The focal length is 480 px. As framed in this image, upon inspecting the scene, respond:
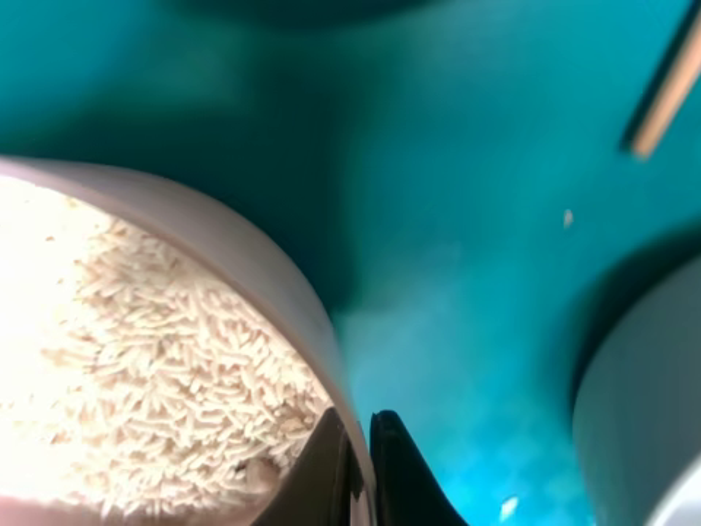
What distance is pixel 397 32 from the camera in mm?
90

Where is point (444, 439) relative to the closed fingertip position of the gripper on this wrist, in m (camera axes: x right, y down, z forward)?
(0.025, 0.016, 0.038)

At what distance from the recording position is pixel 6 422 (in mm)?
117

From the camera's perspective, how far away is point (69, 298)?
0.346 ft

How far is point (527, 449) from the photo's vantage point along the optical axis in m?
0.137

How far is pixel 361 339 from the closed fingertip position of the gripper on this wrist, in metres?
0.028

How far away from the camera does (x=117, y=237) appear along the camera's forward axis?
100 millimetres

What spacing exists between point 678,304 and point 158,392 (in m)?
0.120

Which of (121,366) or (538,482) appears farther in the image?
(538,482)

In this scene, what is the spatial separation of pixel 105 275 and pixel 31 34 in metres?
0.048

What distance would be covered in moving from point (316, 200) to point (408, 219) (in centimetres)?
2.1

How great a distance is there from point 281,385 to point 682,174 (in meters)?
0.104

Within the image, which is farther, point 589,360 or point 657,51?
point 589,360

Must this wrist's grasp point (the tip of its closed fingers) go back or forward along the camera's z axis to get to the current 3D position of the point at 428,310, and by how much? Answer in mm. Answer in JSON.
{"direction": "forward", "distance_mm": 21}

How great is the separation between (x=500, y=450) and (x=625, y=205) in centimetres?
7.7

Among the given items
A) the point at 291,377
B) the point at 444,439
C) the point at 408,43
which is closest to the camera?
the point at 408,43

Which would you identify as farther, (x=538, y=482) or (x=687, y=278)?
(x=538, y=482)

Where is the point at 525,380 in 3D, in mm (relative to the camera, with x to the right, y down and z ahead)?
(47, 32, 126)

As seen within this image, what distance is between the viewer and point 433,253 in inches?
4.31

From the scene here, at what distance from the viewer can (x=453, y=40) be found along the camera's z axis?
0.091 m

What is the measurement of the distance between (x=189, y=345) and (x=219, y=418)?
0.068 feet

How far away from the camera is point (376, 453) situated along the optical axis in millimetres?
77

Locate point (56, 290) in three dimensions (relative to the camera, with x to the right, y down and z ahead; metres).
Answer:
(-0.064, 0.006, 0.105)

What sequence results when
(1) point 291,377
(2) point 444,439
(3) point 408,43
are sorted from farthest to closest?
1. (2) point 444,439
2. (1) point 291,377
3. (3) point 408,43

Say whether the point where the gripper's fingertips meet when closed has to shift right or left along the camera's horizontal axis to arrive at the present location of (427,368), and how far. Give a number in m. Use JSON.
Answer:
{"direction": "right", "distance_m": 0.018}

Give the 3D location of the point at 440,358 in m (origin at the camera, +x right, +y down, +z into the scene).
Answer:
(0.023, 0.025, 0.122)

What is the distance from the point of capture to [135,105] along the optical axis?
3.71 inches
